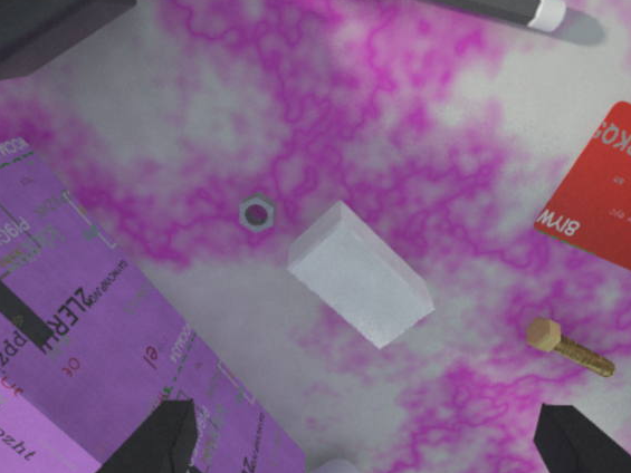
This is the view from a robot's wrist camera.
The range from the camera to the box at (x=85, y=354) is 14.6 cm.
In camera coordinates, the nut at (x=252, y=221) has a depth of 17.8 cm.
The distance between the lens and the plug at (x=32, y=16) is 11.9 cm.
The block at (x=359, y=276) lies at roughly 16.5 cm from the camera.
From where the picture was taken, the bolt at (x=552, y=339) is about 18.6 cm away.
